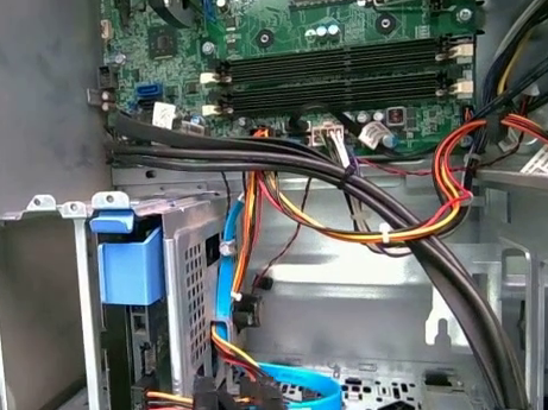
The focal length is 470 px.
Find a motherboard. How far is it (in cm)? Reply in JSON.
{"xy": [295, 27], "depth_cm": 30.2}
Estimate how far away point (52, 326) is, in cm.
28.2
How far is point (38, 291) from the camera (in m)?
0.273
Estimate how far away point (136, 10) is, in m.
0.333
